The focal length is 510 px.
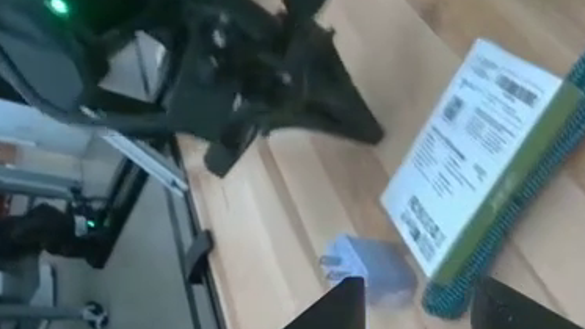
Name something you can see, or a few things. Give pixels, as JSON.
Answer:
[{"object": "teal braided cord", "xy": [543, 171]}]

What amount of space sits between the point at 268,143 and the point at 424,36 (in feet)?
0.638

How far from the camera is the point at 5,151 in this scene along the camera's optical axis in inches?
178.58

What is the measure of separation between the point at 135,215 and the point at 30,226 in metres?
0.133

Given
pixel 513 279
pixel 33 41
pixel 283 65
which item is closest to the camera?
pixel 513 279

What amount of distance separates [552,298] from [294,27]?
214 mm

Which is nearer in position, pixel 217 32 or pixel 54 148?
pixel 217 32

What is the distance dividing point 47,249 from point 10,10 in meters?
0.571

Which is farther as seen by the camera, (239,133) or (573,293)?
(239,133)

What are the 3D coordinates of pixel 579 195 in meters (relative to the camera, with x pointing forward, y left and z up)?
(0.228, -0.139, -0.014)

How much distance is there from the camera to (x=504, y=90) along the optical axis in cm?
24.8

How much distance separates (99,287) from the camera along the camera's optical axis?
3.349 metres

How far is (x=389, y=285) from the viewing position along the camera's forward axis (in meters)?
0.289

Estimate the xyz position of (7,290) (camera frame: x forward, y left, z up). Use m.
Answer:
(3.792, 1.957, -0.888)

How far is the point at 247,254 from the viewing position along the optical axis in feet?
1.575

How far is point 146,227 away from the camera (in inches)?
28.30

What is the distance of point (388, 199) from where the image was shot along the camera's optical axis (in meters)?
0.315

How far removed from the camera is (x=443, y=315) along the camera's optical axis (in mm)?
266
